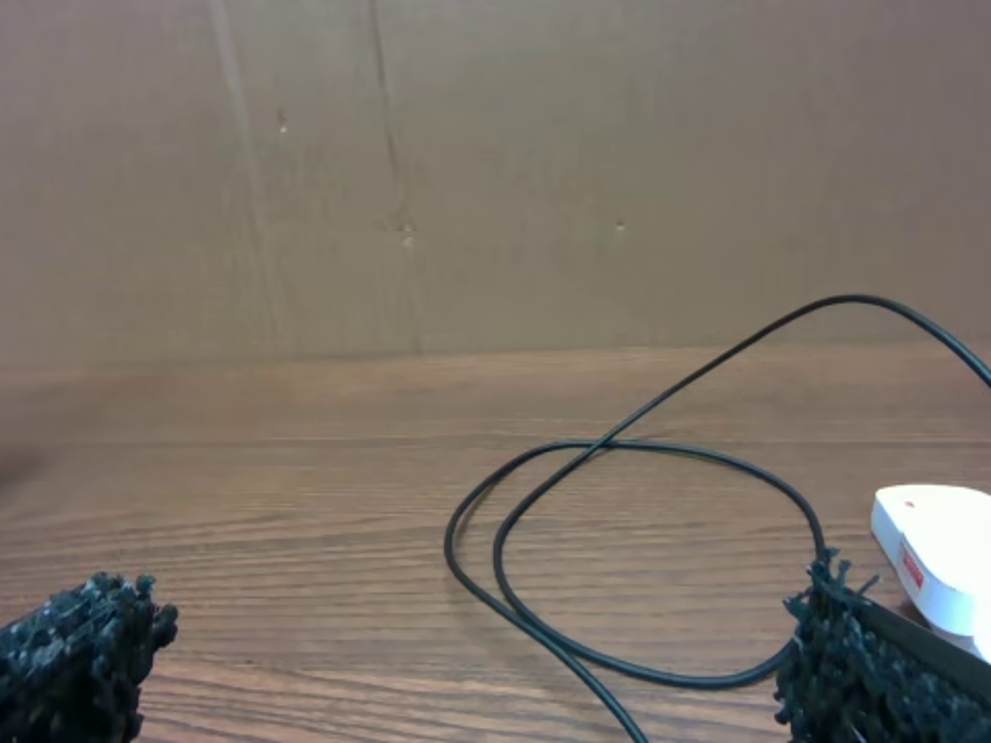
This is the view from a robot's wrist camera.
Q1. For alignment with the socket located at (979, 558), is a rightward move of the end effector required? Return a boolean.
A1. True

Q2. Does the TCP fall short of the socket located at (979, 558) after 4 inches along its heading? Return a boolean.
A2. True

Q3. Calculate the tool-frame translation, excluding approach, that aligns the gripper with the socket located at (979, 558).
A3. Right by 8.2 inches / down by 4.5 inches

